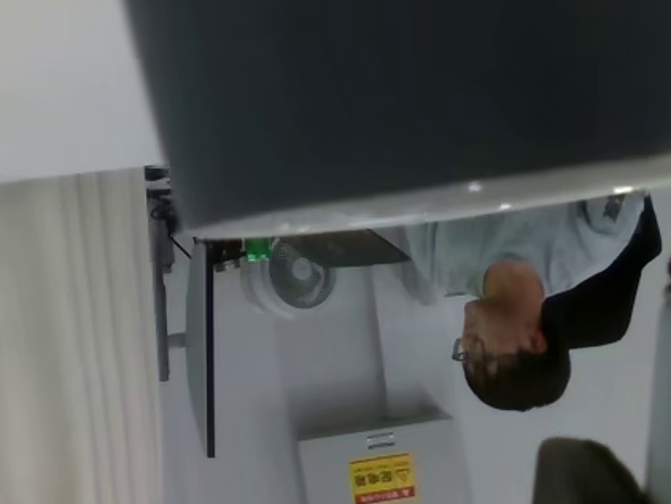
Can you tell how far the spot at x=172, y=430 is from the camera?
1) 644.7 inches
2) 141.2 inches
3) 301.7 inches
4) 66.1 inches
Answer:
2)
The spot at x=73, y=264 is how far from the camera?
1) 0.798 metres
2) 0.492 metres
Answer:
1)
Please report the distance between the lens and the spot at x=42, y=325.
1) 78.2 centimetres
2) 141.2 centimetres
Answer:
1)
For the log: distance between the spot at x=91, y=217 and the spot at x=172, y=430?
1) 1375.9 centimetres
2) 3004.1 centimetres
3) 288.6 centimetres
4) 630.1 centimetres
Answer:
3)
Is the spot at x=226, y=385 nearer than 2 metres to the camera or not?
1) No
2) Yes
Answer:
1)
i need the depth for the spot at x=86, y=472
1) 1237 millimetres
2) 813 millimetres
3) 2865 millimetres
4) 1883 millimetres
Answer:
2)
